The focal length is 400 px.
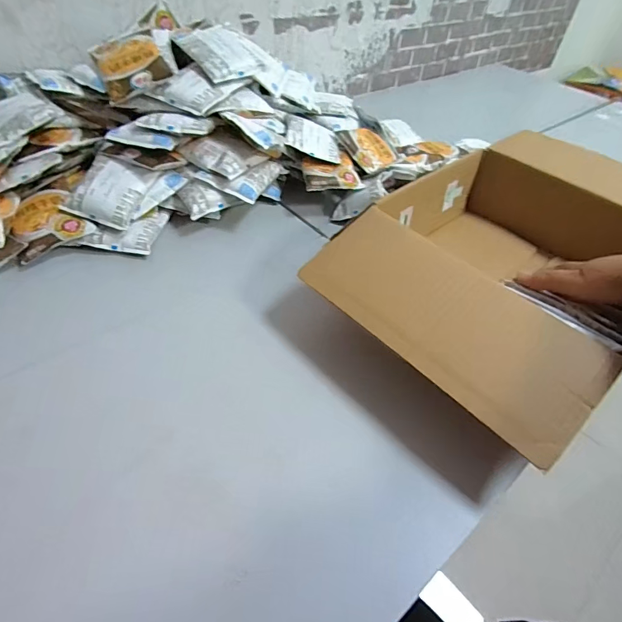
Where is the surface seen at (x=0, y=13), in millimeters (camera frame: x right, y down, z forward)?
(-426, -408, 553)

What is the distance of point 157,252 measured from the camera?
0.574m

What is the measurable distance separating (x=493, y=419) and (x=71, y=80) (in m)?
0.697

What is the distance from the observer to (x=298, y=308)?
0.493m

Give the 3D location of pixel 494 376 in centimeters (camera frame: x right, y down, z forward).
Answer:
(16.9, 6.1, 36.9)

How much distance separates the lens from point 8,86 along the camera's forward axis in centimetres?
59.1

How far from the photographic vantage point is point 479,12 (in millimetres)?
1195

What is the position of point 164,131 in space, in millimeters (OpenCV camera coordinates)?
(-201, -246, 553)

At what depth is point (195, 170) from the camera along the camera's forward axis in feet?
1.993

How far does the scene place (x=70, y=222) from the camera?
0.552 meters

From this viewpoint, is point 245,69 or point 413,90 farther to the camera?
point 413,90

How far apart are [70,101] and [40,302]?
1.014 ft

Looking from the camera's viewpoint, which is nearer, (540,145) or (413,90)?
(540,145)

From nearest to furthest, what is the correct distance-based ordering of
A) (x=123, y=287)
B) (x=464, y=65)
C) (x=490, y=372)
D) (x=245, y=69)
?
(x=490, y=372)
(x=123, y=287)
(x=245, y=69)
(x=464, y=65)

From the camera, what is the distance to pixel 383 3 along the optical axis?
3.148 feet

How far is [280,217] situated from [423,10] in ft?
2.709

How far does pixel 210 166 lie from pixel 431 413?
0.456 metres

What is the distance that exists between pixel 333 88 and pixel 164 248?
69.1 cm

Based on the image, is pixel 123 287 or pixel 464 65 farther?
pixel 464 65

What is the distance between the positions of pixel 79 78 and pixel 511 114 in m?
1.110

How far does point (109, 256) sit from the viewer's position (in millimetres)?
565

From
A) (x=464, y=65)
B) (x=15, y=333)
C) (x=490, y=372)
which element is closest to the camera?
(x=490, y=372)

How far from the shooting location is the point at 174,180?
0.596 m
